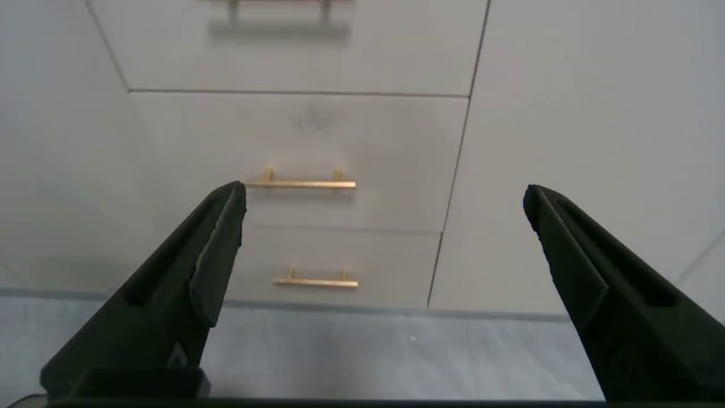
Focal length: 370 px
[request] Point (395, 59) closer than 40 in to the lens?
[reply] yes
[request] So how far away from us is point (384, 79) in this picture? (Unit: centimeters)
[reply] 43.0
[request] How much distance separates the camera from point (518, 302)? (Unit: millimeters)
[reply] 786
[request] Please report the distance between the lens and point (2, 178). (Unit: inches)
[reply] 22.2
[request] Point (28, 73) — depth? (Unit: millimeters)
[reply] 431
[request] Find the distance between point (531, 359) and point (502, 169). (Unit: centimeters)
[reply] 43.2
